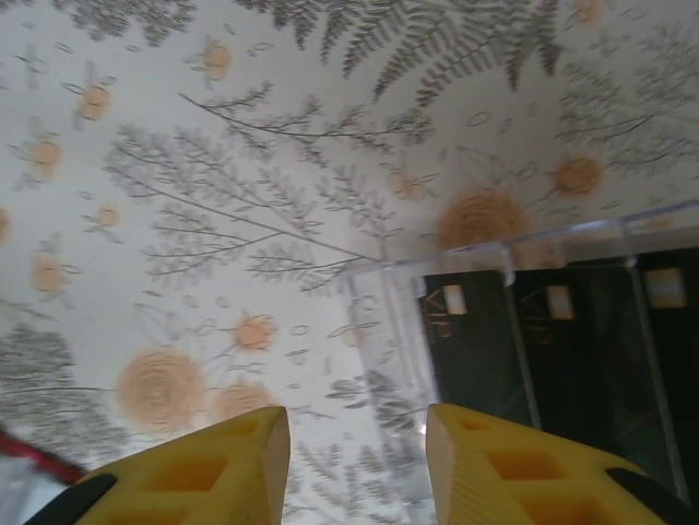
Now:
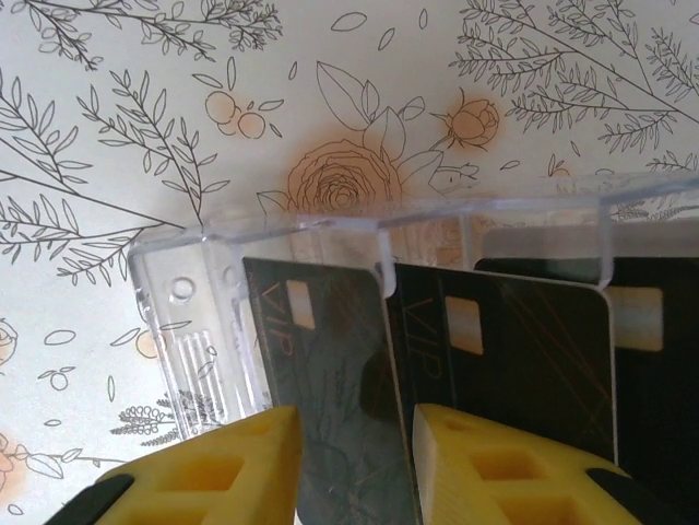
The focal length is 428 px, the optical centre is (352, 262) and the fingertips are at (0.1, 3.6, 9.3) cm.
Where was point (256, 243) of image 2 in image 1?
[421, 267]
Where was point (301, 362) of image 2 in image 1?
[456, 340]
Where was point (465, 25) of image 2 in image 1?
[565, 109]
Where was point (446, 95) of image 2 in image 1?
[553, 159]
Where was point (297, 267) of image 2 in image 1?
[450, 276]
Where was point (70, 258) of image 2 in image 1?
[308, 280]
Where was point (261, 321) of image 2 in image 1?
[425, 318]
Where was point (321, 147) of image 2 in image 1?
[463, 202]
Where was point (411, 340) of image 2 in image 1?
[526, 321]
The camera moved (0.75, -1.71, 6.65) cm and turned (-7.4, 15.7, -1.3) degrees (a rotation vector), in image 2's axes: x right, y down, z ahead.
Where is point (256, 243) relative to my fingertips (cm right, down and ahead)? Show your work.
In image 1: (421, 267)
Lens distortion: small
With the camera's turn undone = (421, 267) rotated by (7.4, -15.7, 1.3) degrees = (303, 212)
Parallax in x = 303 - 256 = 47 px
Pixels from centre = 303 - 352 = -49 px
Depth = (focal length × move right - pixels from centre × move ahead) / parallax = (428 × 0.75 - (-49) × 6.65) / 47 = (321 - (-325.85)) / 47 = 646.85 / 47 = 13.8 cm
Right of the camera = (x - centre x) × depth / focal length = (256 - 352) × 13.8 / 428 = -3.1 cm
Down from the camera = (y - centre y) × depth / focal length = (243 - 262) × 13.8 / 428 = -0.6 cm
Offset = (right, down, depth) - fingertips = (-3.1, -0.6, 13.8) - (0.1, 3.6, 9.3) = (-3.2, -4.2, 4.5) cm
If I closed now, would that point be between the fingertips? no
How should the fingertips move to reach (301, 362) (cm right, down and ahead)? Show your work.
In image 1: (456, 340)
Lens distortion: small
With the camera's turn undone = (456, 340) rotated by (7.4, -15.7, 1.3) degrees = (335, 283)
Parallax in y = 283 - 362 = -79 px
Pixels from centre = 283 - 262 = 21 px
Depth = (focal length × move down - pixels from centre × move ahead) / parallax = (428 × (-1.71) - 21 × 6.65) / (-79) = (-731.88 - 139.65) / (-79) = -871.53 / (-79) = 11.0 cm
Right of the camera = (x - centre x) × depth / focal length = (301 - 352) × 11.0 / 428 = -1.3 cm
Down from the camera = (y - centre y) × depth / focal length = (362 - 262) × 11.0 / 428 = 2.6 cm
Offset = (right, down, depth) - fingertips = (-1.3, 2.6, 11.0) - (0.1, 3.6, 9.3) = (-1.4, -1.0, 1.7) cm
If I closed now, would that point be between the fingertips? no
